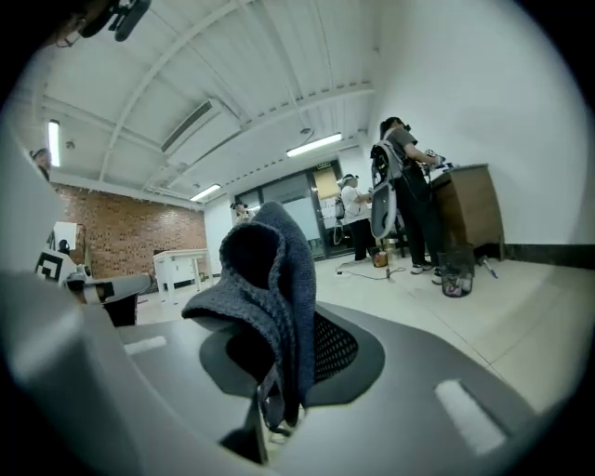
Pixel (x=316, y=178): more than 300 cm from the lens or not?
Yes
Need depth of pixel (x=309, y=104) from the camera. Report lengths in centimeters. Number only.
185.7
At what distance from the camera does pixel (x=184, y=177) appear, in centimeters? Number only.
295.3
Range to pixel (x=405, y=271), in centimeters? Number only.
113.2
